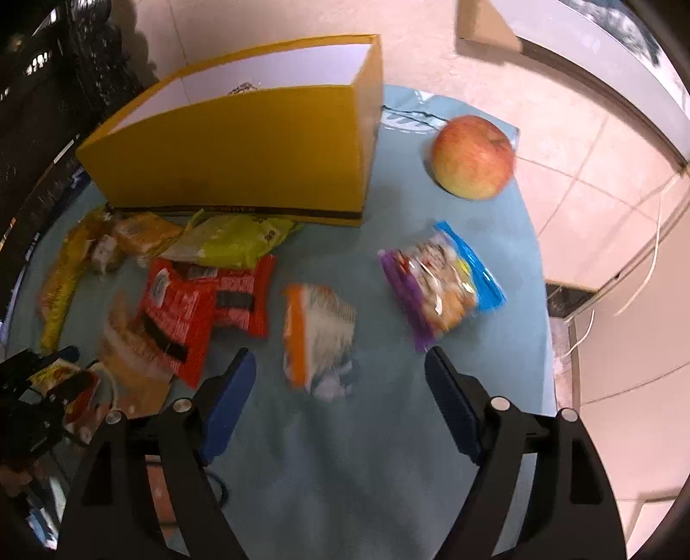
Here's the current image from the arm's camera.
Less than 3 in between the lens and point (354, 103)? no
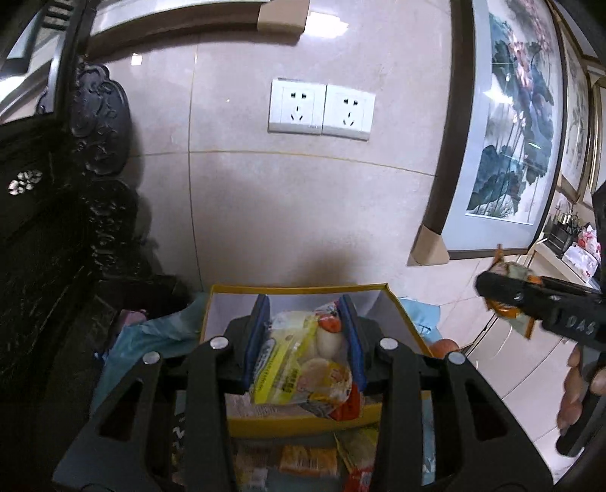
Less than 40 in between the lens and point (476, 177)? yes
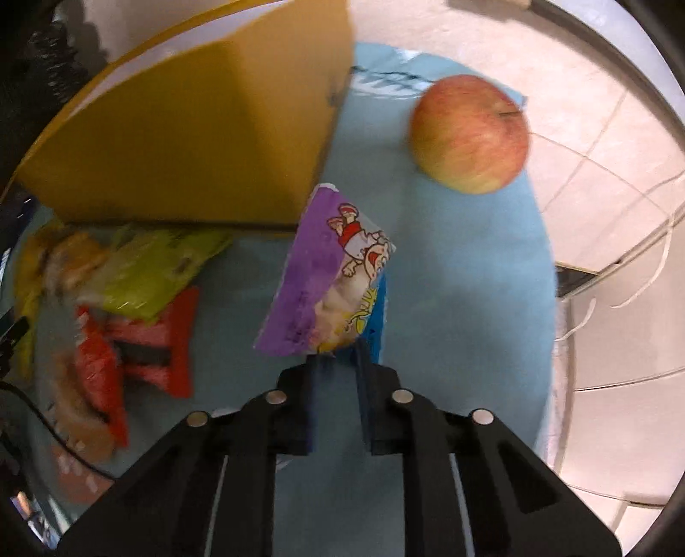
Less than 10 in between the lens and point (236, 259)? yes
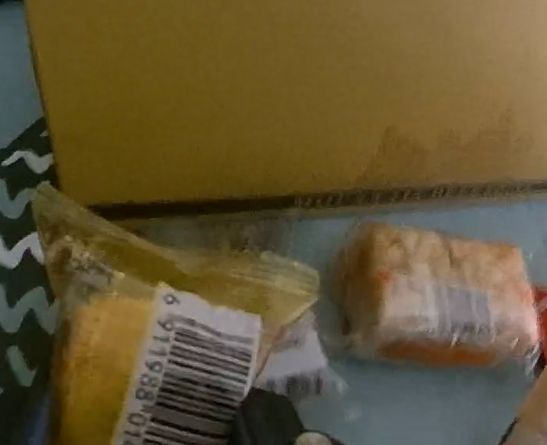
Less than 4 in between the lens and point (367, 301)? no
